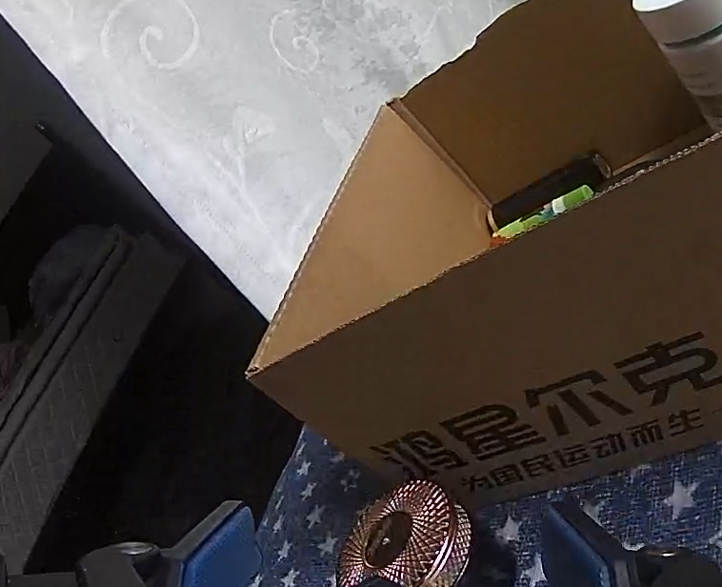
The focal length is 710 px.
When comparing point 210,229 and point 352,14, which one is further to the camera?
point 352,14

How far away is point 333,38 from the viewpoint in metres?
0.635

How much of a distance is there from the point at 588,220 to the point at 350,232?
0.564ft

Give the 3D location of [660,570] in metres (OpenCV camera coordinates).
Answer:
(0.039, 0.036, 0.082)

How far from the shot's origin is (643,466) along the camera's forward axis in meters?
0.236

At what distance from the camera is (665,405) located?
0.211 meters

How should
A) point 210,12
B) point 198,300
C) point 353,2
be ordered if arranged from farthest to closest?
1. point 198,300
2. point 353,2
3. point 210,12

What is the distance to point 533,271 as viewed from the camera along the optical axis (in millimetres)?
188

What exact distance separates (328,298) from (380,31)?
434 millimetres

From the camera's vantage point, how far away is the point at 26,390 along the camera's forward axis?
6.019 feet

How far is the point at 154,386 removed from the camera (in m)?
2.248

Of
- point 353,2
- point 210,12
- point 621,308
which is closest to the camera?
point 621,308

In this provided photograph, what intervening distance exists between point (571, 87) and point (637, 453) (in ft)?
0.697

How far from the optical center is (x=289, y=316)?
28.5cm

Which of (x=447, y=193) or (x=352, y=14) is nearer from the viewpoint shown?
(x=447, y=193)

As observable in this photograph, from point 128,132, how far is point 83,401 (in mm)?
1662

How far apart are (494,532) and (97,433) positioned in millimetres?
1939

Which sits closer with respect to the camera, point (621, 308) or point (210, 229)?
point (621, 308)

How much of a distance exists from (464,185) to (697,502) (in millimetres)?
256

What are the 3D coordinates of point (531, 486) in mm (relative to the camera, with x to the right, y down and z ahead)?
(66, 74, 263)

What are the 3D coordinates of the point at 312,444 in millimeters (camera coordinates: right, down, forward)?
(-30, 92, 428)

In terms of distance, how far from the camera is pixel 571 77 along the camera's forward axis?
358 millimetres

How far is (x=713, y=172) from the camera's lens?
0.492ft
